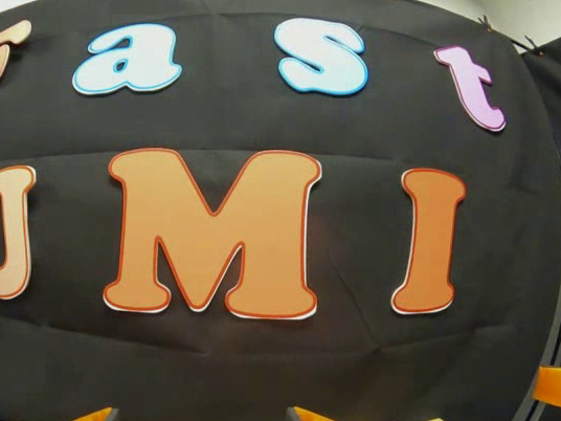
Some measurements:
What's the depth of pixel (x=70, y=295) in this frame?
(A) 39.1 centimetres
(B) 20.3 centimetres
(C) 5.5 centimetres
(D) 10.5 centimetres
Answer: (A)
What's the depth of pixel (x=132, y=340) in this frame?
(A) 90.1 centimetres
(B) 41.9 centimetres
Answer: (B)
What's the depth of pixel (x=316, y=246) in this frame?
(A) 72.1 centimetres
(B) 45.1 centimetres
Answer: (B)
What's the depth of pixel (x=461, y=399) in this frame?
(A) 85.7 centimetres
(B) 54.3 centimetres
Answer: (B)
